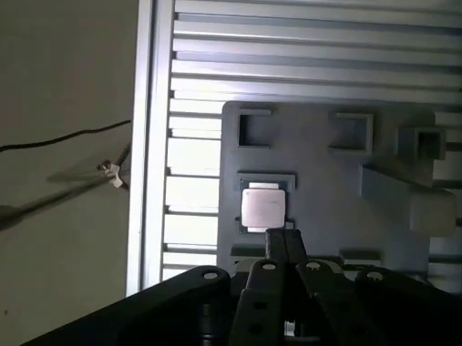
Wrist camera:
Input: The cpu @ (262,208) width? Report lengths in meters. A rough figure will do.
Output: 0.04 m
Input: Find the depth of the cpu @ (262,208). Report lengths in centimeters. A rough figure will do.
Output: I'd estimate 35 cm.
